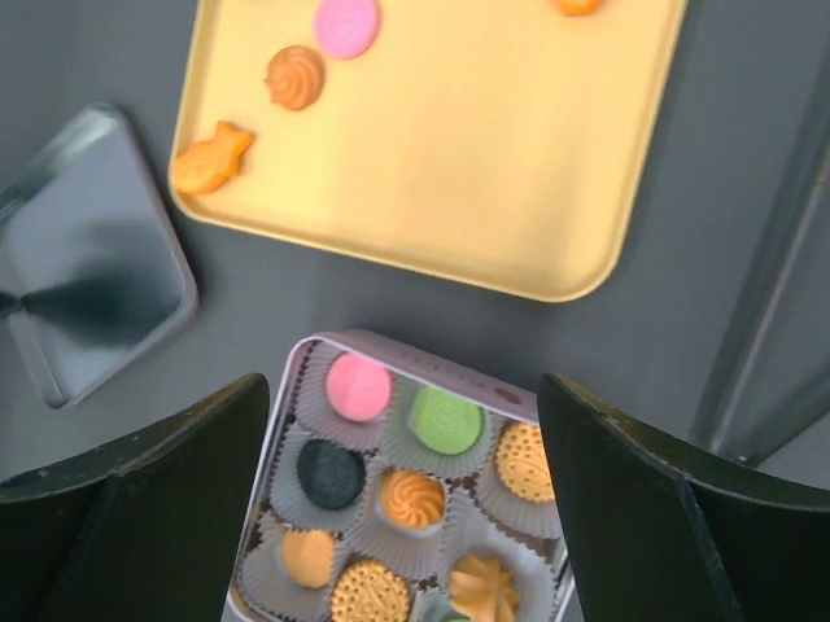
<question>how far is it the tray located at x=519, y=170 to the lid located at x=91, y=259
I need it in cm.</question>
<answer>33.8 cm</answer>
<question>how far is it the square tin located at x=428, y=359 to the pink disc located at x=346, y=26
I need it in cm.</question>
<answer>21.8 cm</answer>
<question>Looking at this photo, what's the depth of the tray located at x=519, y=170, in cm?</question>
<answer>29.8 cm</answer>
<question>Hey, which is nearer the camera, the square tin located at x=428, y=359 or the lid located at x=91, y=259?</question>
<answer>The square tin</answer>
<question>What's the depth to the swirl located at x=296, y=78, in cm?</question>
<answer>32.6 cm</answer>
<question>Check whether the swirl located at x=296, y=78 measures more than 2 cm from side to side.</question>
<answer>Yes</answer>
